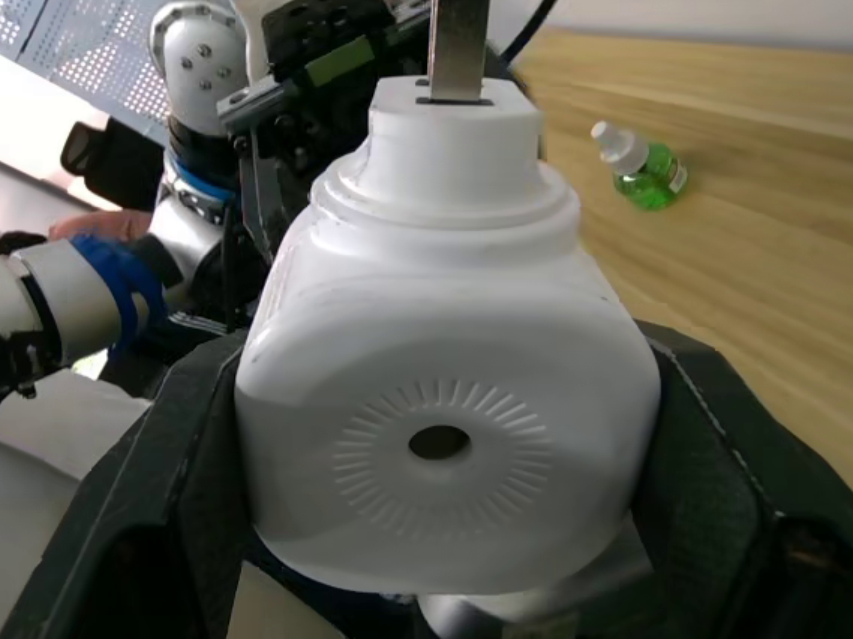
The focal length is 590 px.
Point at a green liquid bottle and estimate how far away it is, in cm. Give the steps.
Position in the image: (651, 177)
Edge pixels: (616, 188), (650, 142)
Apparent size = sqrt((650 - 616)**2 + (188 - 142)**2) = 57 px
Real size ~ 3.9 cm
Depth = focal length * real size / apparent size = 590 * 3.9 / 57 = 40.4 cm
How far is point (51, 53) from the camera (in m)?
1.26
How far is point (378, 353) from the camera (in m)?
0.07
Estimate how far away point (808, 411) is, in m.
0.29
